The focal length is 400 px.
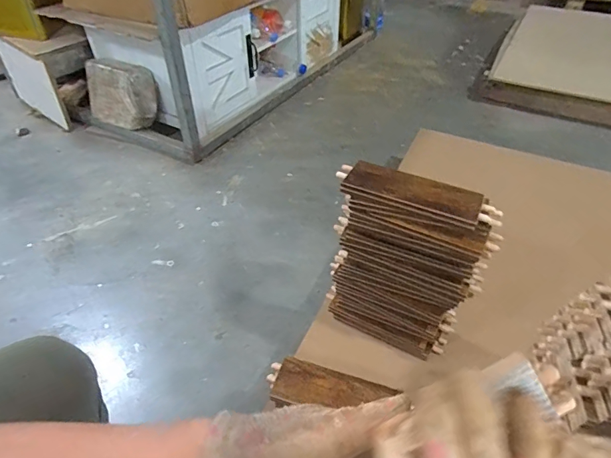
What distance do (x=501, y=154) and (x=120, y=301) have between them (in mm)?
999

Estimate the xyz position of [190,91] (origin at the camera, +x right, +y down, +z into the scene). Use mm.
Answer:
(-344, -412, 1209)

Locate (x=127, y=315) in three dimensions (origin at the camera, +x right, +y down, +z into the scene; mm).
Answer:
(-400, 194, 906)

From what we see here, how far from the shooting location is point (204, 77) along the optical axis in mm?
1265

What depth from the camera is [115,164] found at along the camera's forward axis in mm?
1301

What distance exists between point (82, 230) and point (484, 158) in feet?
3.51

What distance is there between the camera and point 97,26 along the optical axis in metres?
1.20

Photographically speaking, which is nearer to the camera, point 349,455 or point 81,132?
point 349,455

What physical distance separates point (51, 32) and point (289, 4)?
0.80 metres

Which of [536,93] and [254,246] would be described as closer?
[254,246]

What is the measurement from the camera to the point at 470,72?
5.968ft

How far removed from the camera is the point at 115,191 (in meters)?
1.21

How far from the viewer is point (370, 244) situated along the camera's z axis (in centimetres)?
57.8

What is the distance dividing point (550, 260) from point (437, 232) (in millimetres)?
463

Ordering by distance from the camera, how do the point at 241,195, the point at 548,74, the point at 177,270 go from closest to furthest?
1. the point at 177,270
2. the point at 241,195
3. the point at 548,74

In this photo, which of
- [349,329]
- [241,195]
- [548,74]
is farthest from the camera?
[548,74]

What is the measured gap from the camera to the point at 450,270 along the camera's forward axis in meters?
0.54

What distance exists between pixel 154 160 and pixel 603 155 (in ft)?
4.86

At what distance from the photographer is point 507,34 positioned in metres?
1.89

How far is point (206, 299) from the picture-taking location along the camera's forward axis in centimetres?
93.1

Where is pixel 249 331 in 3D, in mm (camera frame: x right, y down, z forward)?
(-122, 223, 877)

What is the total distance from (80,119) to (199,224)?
74.8 cm

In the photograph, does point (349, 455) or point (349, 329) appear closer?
point (349, 455)
